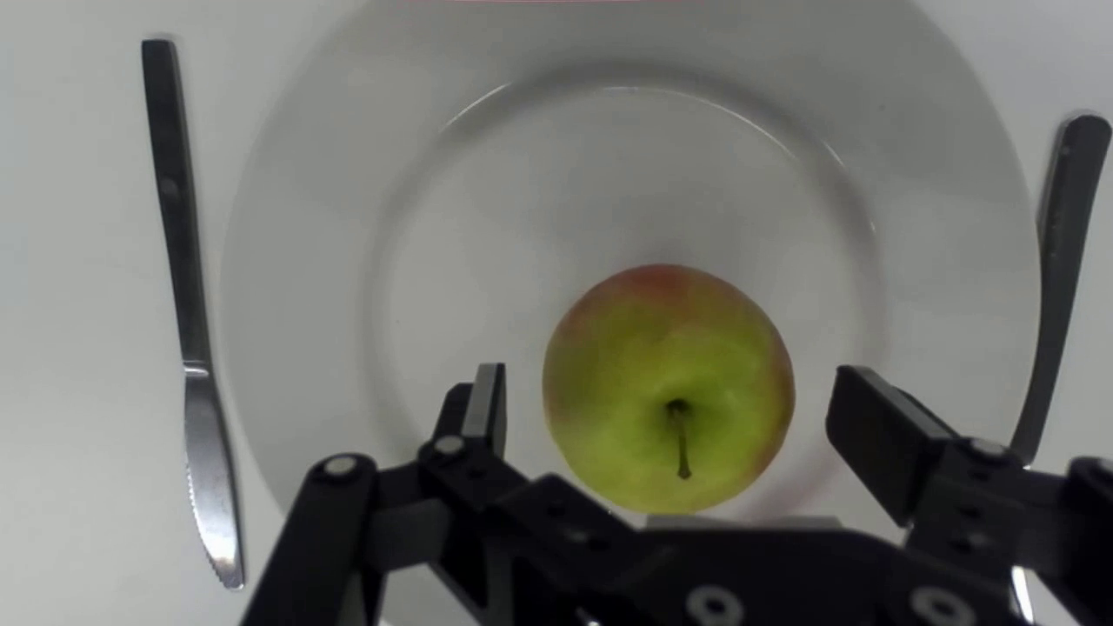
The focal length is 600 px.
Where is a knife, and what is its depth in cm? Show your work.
Location: (178, 217)
Endpoints: (163, 39), (224, 586)
Apparent span = sqrt((224 - 163)**2 + (586 - 39)**2) = 550 px
Physical span ~ 20.4 cm
Distance = focal length * physical span / apparent span = 600 * 20.4 / 550 = 22.3 cm
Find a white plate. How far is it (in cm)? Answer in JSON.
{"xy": [461, 262], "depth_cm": 20.8}
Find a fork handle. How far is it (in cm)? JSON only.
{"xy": [1064, 262], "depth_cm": 20.7}
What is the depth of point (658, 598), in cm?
7.1
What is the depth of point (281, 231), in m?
0.209
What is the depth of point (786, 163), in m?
0.200
